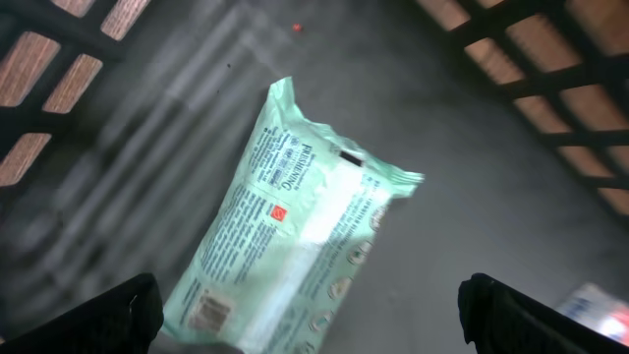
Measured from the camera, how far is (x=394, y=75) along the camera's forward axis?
15.9 cm

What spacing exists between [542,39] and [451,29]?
0.04 metres

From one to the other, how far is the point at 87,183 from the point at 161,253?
46mm

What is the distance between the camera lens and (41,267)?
148 millimetres

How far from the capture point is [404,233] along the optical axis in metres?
0.17

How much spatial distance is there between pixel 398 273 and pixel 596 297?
124 mm

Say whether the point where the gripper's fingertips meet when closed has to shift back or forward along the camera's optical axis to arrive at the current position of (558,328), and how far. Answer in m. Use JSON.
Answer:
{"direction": "back", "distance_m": 0.033}

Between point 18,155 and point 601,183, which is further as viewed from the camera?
point 601,183

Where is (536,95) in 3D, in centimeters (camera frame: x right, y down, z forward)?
(9.7, -3.6, 13.9)

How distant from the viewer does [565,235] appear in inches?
7.43

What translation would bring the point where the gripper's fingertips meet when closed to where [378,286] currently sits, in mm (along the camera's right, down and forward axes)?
(36, 27, 83)

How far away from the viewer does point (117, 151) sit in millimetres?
145

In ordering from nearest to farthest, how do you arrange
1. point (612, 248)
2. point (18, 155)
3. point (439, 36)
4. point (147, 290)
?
1. point (147, 290)
2. point (18, 155)
3. point (439, 36)
4. point (612, 248)

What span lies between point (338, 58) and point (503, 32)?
0.07m

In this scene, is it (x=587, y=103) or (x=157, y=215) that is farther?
(x=157, y=215)

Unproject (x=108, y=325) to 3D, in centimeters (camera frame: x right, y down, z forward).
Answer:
(-4.8, 3.4, 7.2)

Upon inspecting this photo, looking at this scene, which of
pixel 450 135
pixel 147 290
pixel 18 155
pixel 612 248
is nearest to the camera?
pixel 147 290

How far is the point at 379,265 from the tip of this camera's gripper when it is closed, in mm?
90

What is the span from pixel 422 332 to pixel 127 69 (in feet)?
0.68

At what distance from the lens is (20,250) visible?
0.14 metres

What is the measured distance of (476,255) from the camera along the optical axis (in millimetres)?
184

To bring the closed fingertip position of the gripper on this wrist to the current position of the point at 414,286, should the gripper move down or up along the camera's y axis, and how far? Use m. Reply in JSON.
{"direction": "down", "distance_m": 0.028}

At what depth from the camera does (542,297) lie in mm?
196

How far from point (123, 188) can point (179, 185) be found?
0.083 feet

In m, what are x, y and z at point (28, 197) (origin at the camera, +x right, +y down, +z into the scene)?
(-0.125, 0.008, 0.138)

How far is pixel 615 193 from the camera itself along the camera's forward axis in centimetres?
15.8
